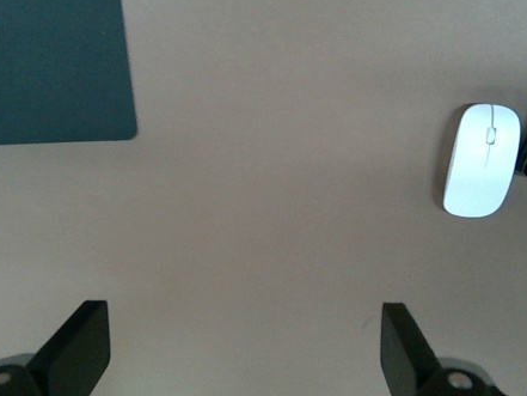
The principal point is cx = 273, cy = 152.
What is the position of the mouse expressed in the camera frame? Axes: x right, y down, z forward. Answer in millimeters. (191, 8, 424)
